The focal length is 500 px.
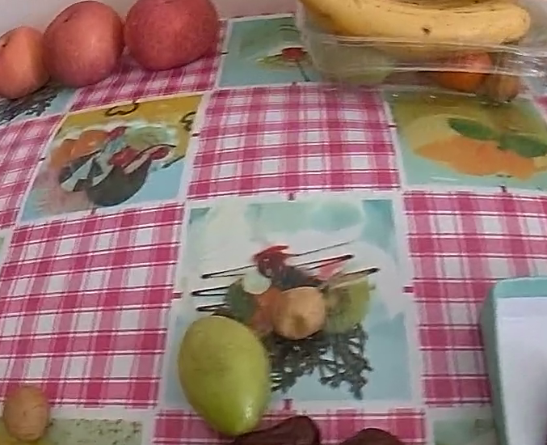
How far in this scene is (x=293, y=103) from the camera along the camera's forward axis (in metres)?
0.35

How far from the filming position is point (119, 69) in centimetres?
43.1

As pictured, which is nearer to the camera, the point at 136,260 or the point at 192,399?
the point at 192,399

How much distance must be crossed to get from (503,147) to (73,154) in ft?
0.96

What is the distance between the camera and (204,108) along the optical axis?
355 mm

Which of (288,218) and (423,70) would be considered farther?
(423,70)

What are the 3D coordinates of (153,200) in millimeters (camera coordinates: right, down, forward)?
(-72, -15, 298)

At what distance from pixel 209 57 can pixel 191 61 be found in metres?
0.02

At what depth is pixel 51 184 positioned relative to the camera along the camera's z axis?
0.33 m

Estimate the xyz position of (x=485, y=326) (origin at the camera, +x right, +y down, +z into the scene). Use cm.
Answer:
(9.7, 4.3, 21.0)

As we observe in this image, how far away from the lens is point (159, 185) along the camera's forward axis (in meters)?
0.31

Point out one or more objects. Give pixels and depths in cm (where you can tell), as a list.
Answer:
- green pear-shaped fruit [225,374]: 18.7 cm
- clear plastic box [431,61]
- small brown fruit [27,413]: 20.0 cm

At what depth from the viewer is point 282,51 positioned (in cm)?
40.6

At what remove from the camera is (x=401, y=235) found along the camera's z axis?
0.26m

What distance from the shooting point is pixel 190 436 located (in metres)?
0.20

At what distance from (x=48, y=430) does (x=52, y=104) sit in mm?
298

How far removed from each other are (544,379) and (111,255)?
24.0cm

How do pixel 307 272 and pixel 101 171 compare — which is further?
pixel 101 171
